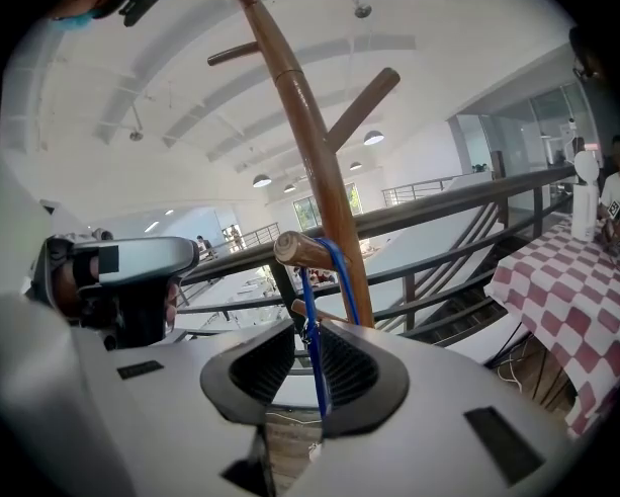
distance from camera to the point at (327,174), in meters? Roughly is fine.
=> about 0.12 meters
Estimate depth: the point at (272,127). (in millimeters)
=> about 3413 millimeters
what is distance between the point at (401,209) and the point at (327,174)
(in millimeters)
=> about 427 millimeters
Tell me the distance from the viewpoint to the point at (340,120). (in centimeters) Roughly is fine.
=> about 11 centimeters
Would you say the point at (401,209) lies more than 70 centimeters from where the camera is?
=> no
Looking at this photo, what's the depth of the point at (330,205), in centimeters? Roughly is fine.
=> about 13 centimeters
